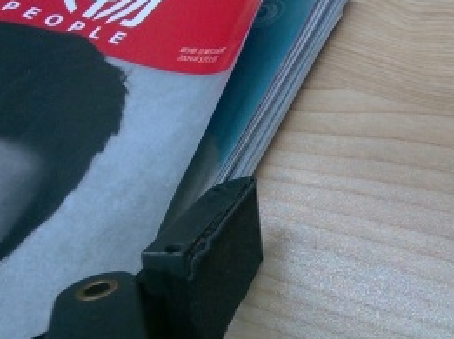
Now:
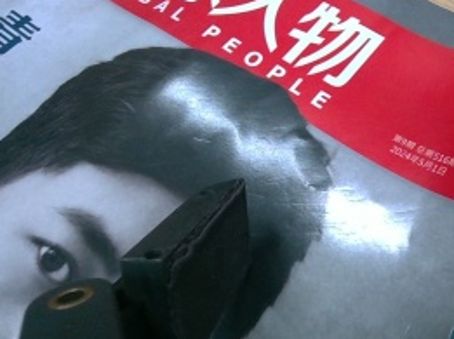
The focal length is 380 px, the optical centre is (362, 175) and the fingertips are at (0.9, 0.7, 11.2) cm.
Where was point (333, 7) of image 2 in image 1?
out of view
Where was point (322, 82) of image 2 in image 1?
[119, 25]
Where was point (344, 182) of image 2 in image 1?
[139, 89]
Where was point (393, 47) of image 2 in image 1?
out of view
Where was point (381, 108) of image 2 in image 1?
[170, 33]
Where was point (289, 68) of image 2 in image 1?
[88, 21]
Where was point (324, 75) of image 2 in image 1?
[120, 20]
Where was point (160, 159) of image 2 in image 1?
out of view
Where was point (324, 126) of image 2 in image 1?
[120, 55]
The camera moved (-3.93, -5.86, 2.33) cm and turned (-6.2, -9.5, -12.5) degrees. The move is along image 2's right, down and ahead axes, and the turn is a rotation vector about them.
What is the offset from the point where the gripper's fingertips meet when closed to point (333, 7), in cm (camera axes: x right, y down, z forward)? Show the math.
Same point in image 1: out of view, so can't triangulate
Depth ≈ 14.1 cm
Right of the camera = (x − centre x) × depth ÷ focal length = (333 − 362) × 14.1 ÷ 380 = -1.1 cm
Down from the camera = (y − centre y) × depth ÷ focal length = (7 − 175) × 14.1 ÷ 380 = -6.2 cm
From the fingertips = (right, down, depth) − fingertips = (-1.1, -6.2, 14.1) − (0.9, 0.7, 11.2) = (-2.0, -6.9, 2.9) cm
Is that point where the fingertips would close? no
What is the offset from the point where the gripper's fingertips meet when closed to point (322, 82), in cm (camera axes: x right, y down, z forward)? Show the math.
Same point in image 1: (119, 25)
Lens distortion: small
With the camera's turn undone = (119, 25) rotated by (6.2, 9.5, 12.5) degrees = (229, -52)
Shift in y = -52 − 82 = -134 px
Pixels from centre = -52 − 175 = -227 px
Depth = (focal length × move down − pixels from centre × move ahead) ÷ shift = (380 × (-5.86) − (-227) × 2.33) ÷ (-134) = (-2226.8 − (-528.91)) ÷ (-134) = -1697.89 ÷ (-134) = 12.7 cm
Right of the camera = (x − centre x) × depth ÷ focal length = (322 − 362) × 12.7 ÷ 380 = -1.3 cm
Down from the camera = (y − centre y) × depth ÷ focal length = (82 − 175) × 12.7 ÷ 380 = -3.1 cm
From the fingertips = (right, down, depth) − fingertips = (-1.3, -3.1, 12.7) − (0.9, 0.7, 11.2) = (-2.2, -3.8, 1.5) cm
Is that point where the fingertips would close? no
